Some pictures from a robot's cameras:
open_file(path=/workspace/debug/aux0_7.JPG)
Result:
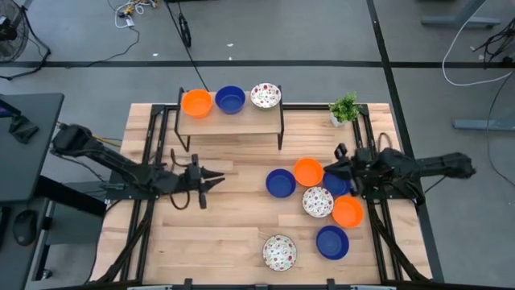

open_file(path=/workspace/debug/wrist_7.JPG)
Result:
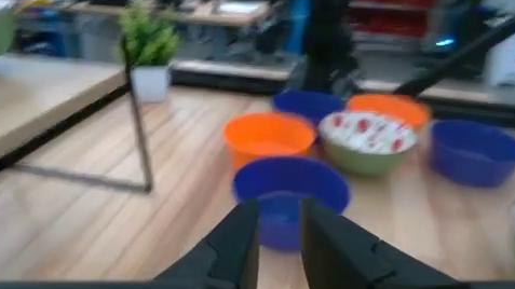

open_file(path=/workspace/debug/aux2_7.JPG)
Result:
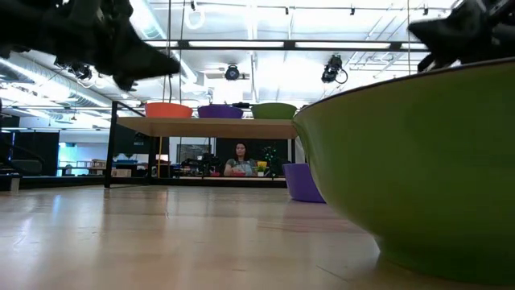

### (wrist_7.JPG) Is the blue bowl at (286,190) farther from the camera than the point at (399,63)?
Nope.

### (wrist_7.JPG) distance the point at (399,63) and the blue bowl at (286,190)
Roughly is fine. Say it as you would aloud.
Three thousand two hundred eighty-five millimetres.

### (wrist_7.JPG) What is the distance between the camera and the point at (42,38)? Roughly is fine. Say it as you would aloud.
Three thousand fifty-three millimetres.

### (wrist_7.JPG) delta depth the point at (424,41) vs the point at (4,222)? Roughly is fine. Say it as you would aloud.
Two thousand nine hundred fifty-three millimetres.

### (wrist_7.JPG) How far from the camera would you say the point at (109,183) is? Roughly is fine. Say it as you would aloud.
Four hundred twenty-three millimetres.

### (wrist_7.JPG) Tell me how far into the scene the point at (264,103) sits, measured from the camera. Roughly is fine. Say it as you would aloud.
Six hundred sixty-eight millimetres.

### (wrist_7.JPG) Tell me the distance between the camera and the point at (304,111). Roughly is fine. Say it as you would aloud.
Five hundred eighty-two millimetres.

